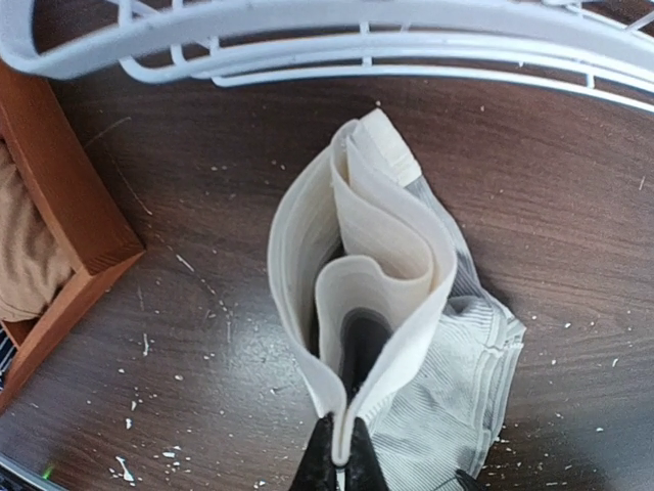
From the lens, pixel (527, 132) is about 14.8 centimetres away.
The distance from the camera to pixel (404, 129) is 15.0 centimetres.
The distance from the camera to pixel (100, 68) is 14.1 centimetres.
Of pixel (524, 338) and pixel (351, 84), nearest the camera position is pixel (351, 84).
